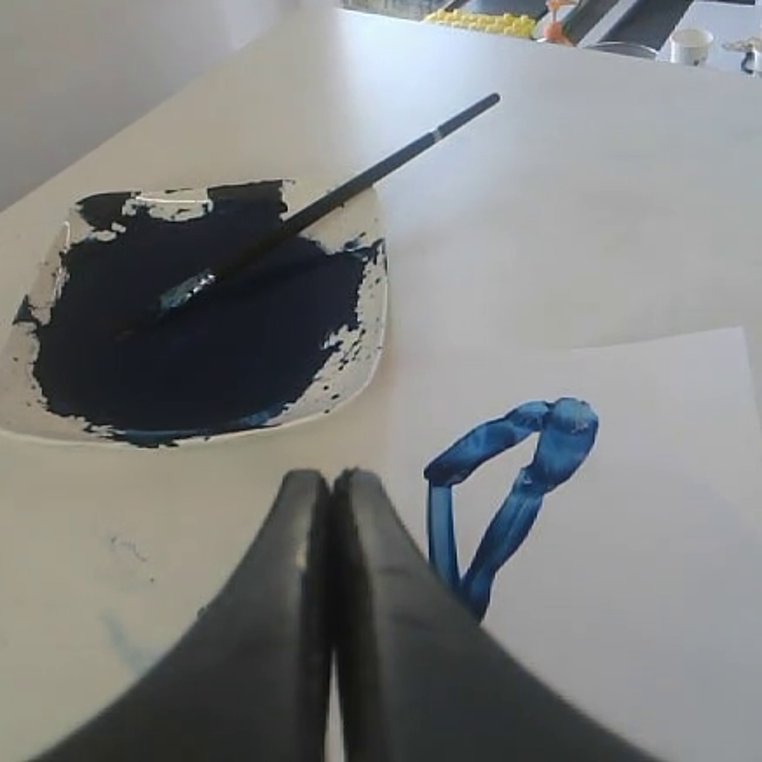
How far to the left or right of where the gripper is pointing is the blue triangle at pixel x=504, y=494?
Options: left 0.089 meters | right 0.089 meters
right 0.089 meters
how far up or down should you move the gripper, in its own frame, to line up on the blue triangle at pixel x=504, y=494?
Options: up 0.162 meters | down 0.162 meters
down 0.162 meters
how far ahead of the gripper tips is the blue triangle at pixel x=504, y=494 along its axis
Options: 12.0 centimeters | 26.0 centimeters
26.0 centimeters
